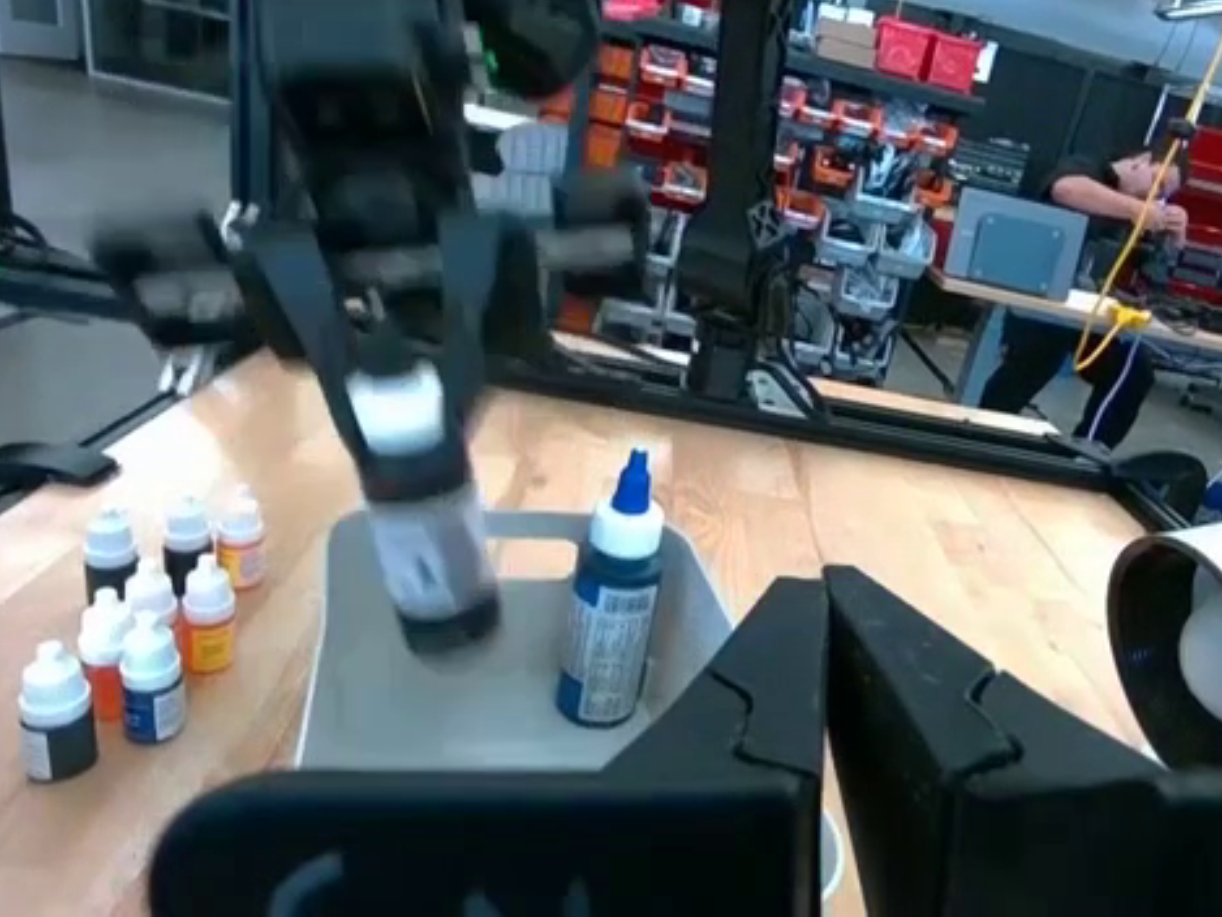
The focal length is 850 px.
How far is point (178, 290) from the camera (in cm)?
29.9
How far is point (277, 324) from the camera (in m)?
0.288
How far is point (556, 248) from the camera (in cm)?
32.7
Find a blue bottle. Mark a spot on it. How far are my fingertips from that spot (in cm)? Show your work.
Where the fingertips would meet: at (821, 601), depth ~ 10.9 cm
Blue bottle: at (611, 597), depth ~ 31.4 cm
Forward = object depth - fingertip depth = 31.4 - 10.9 = 20.5 cm
Right of the fingertips ~ -5.8 cm
Down from the fingertips ~ 3.4 cm
Straight-line distance = sqrt(forward**2 + right**2 + down**2) = sqrt(20.5**2 + (-5.8)**2 + 3.4**2) = 21.6 cm
